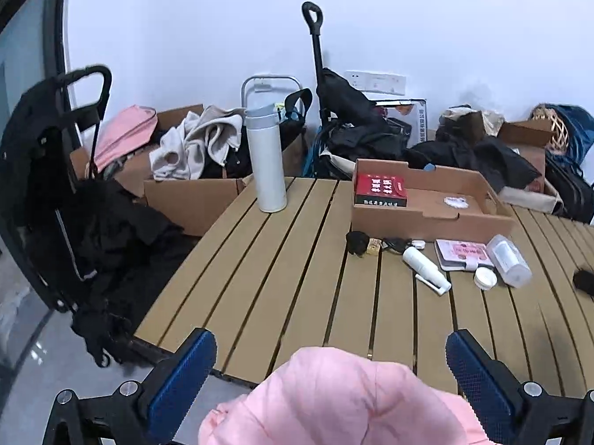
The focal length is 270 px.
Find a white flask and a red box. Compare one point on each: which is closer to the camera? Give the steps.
White flask: pixel (267, 159), depth ≈ 49.6 cm
Red box: pixel (381, 189), depth ≈ 56.2 cm
Depths: 49.6 < 56.2
Closer: white flask
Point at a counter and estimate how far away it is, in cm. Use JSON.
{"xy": [288, 280], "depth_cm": 42.4}
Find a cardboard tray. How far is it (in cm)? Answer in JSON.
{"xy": [434, 225], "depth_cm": 45.5}
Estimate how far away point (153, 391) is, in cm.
6.0
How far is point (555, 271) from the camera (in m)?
0.416
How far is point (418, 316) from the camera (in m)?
0.364
